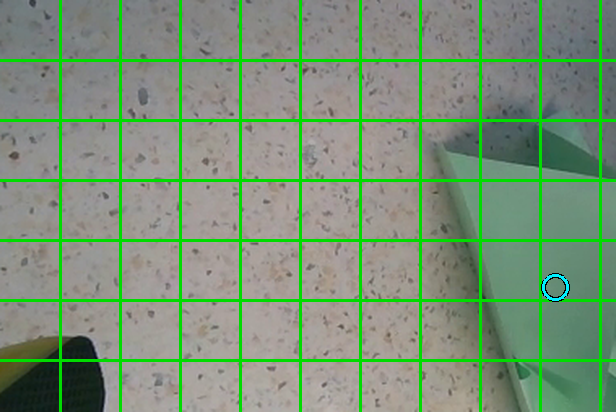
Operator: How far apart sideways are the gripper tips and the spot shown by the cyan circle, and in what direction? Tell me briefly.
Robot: Roughly 2.9 inches right.
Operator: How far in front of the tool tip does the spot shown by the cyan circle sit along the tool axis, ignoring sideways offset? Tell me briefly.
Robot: Roughly 5.8 inches.
